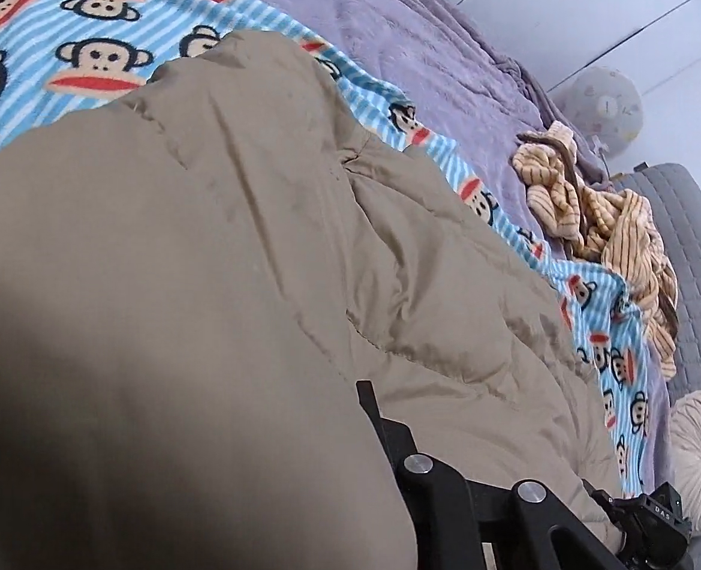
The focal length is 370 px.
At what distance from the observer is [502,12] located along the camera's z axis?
1488 mm

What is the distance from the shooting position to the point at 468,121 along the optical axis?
618 mm

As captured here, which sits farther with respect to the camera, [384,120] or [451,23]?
[451,23]

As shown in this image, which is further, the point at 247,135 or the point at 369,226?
the point at 369,226

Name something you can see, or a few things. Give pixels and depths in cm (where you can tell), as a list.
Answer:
- purple bedspread [409, 38]: 58.8 cm
- yellow striped garment [601, 223]: 65.7 cm
- tan quilted puffer jacket [198, 308]

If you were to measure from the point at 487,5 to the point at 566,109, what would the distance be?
71.4 centimetres

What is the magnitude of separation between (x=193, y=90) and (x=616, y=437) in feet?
2.54

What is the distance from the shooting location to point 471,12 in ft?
5.07

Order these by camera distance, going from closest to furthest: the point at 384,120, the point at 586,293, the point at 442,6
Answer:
the point at 384,120 < the point at 586,293 < the point at 442,6

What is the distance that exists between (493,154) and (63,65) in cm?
66.2

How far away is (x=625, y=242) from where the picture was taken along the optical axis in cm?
55.9

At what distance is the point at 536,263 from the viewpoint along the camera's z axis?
0.50m

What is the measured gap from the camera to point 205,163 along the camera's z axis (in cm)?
12.8

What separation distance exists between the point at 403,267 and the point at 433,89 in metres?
0.51

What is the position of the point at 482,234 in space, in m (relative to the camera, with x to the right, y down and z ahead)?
(0.097, -0.037, 0.257)

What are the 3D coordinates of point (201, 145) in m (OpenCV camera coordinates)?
(-0.057, -0.055, 0.129)

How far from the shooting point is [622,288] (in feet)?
1.79

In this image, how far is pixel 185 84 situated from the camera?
0.13 m
